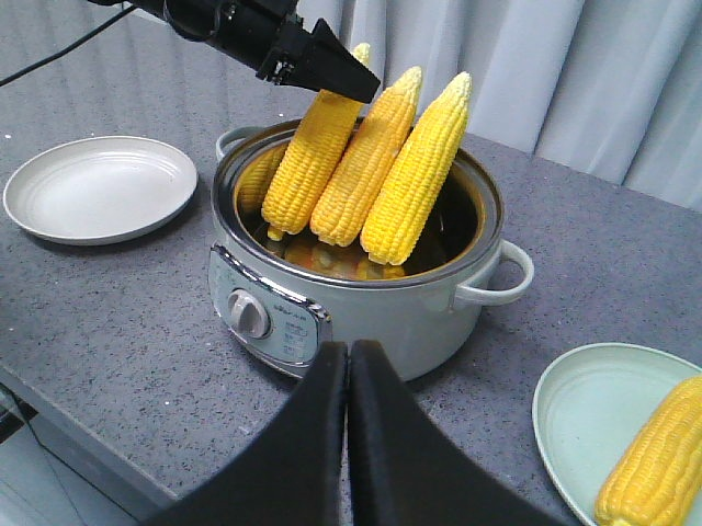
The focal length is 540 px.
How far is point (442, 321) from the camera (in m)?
0.406
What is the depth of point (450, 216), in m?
0.506
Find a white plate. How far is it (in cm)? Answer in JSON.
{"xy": [101, 191], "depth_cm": 62.3}
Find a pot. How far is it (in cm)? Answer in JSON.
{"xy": [291, 295], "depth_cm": 37.3}
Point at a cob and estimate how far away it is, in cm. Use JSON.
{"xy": [398, 214], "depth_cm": 47.0}
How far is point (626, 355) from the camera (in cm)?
47.9
